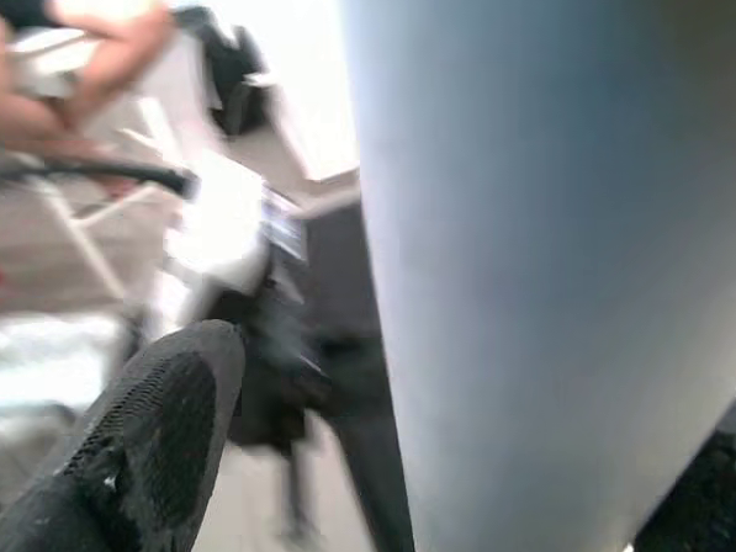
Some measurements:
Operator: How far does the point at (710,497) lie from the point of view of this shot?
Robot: I'd estimate 6 cm.
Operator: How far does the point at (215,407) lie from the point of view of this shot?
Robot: I'd estimate 8 cm.
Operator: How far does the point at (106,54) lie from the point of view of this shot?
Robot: I'd estimate 107 cm.
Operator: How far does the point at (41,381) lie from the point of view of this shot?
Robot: I'd estimate 24 cm.
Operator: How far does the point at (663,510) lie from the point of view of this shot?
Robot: I'd estimate 7 cm.
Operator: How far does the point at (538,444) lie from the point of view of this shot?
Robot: I'd estimate 6 cm.
